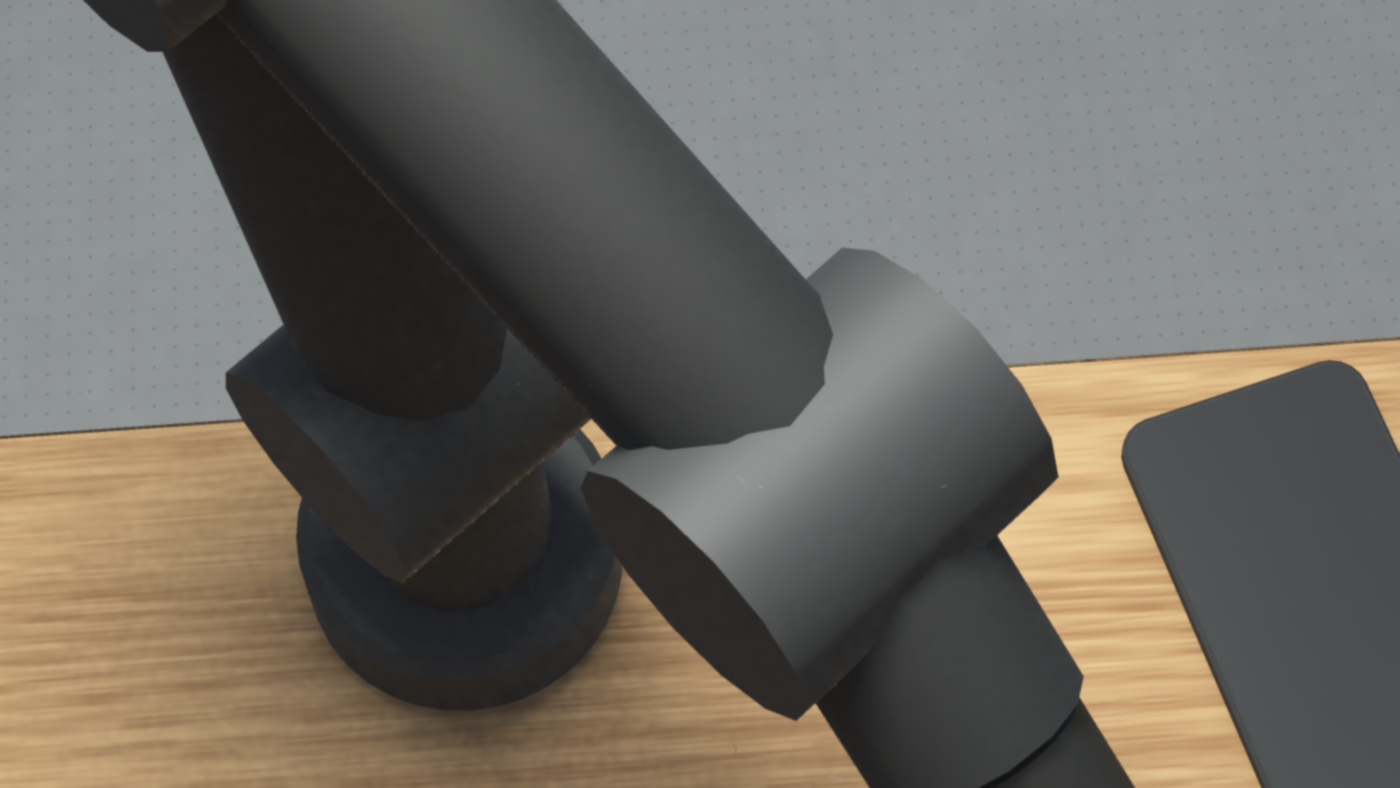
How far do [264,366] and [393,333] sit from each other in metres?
0.057

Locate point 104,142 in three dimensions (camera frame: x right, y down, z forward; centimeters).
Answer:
(-33.4, -14.1, 194.9)

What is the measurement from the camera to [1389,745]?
3.264ft

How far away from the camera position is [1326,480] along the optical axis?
102.8 centimetres

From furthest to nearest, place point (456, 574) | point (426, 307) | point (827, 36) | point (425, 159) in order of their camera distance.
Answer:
point (827, 36), point (456, 574), point (426, 307), point (425, 159)

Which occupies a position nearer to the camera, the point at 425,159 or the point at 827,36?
the point at 425,159

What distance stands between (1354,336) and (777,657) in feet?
3.957

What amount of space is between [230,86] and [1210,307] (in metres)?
1.206

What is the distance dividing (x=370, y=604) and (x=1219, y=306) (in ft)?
3.235

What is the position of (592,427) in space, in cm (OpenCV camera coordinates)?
(-3.2, 1.0, 104.9)

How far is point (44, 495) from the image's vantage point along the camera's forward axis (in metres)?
1.043

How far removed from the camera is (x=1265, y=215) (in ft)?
6.286

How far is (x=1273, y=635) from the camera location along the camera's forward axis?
3.310 ft

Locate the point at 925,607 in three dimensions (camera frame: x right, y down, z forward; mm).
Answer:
(48, 46, 744)

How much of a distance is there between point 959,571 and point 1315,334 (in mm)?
1174

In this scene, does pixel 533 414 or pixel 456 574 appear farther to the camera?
pixel 456 574

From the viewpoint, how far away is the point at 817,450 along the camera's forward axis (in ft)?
2.388

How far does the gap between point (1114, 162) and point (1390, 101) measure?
0.160 meters

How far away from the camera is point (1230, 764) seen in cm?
100.2

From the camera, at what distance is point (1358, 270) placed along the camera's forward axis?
1.901 m

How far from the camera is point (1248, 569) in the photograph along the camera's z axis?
1017 mm

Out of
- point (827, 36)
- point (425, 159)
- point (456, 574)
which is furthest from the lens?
point (827, 36)

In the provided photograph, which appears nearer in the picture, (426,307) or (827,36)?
(426,307)
